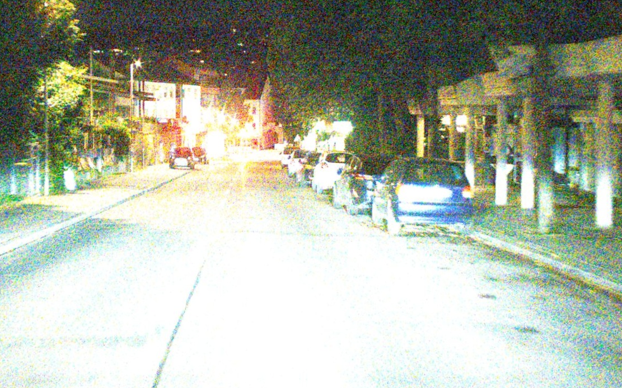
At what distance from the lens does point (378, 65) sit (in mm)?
35382

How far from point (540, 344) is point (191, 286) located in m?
4.08

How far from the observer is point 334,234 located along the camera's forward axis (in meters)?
16.3

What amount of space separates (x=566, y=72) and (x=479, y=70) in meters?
9.99

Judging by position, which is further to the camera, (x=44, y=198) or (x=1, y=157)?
(x=44, y=198)

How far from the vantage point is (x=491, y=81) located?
2394 cm

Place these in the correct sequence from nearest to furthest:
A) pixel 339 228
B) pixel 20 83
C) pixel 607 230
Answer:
pixel 607 230 → pixel 339 228 → pixel 20 83

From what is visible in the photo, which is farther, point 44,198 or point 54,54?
point 44,198

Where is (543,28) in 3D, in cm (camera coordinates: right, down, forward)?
(412, -280, 1615)

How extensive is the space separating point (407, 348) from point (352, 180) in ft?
49.3

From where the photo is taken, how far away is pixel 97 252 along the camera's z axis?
13342 mm

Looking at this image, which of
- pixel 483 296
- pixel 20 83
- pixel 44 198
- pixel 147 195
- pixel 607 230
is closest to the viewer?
pixel 483 296

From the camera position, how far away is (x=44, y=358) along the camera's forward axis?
665 centimetres

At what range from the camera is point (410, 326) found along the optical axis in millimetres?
7889

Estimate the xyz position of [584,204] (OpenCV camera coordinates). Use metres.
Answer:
(6.36, 0.23, 21.35)

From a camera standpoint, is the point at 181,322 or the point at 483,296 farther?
the point at 483,296

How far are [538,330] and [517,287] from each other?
9.02 ft

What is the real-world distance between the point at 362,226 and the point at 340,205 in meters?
6.65

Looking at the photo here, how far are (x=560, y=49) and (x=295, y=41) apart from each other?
19729 millimetres

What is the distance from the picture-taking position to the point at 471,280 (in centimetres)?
1091

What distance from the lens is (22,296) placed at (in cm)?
956

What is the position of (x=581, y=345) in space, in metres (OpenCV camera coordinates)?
(2.17, 1.15, 7.39)

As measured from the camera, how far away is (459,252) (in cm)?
1386
